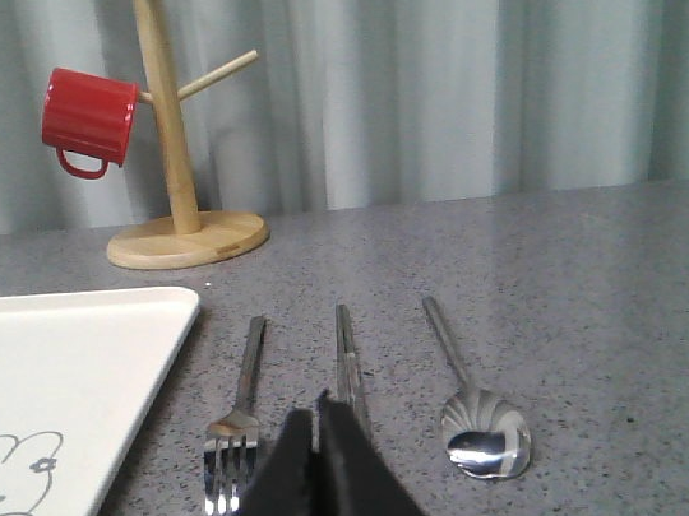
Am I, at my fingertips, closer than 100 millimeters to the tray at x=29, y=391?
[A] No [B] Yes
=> A
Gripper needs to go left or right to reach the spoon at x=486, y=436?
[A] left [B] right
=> B
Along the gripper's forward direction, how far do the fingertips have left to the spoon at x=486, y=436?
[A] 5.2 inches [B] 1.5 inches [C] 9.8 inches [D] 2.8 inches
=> A
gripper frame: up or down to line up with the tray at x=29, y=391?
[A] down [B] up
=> A
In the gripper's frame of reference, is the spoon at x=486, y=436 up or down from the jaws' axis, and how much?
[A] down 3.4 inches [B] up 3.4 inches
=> A
